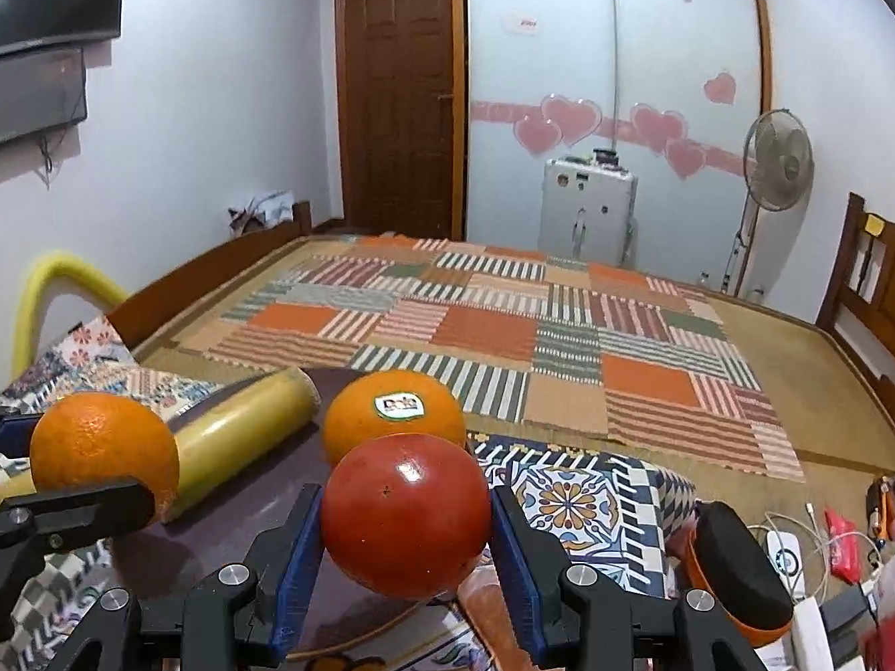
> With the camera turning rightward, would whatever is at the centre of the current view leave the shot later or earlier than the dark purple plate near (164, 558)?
later
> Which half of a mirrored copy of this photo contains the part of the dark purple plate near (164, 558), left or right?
right
